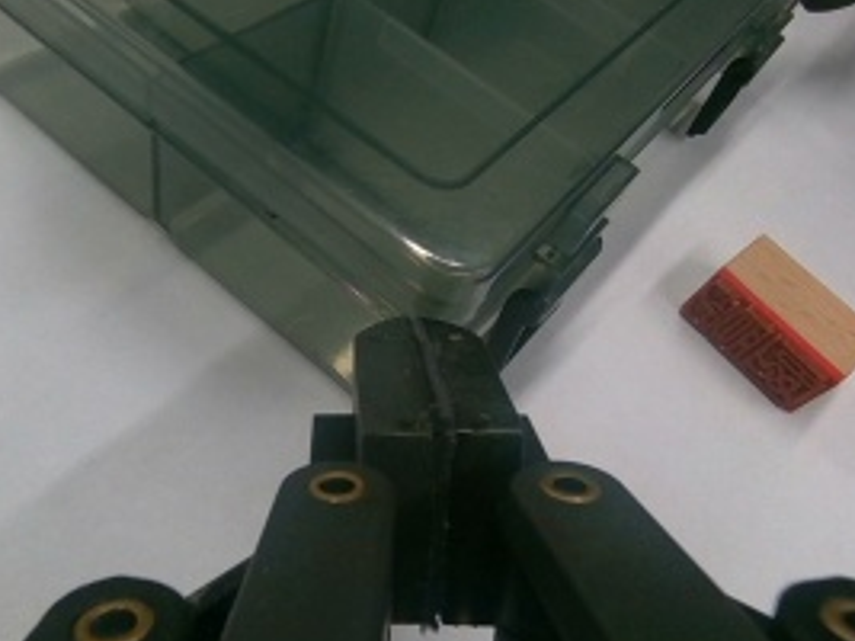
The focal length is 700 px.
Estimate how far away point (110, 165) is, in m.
0.144
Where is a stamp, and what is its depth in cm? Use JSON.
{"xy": [776, 322], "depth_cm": 15.3}
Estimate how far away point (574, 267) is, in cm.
12.7
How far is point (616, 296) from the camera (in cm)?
16.8
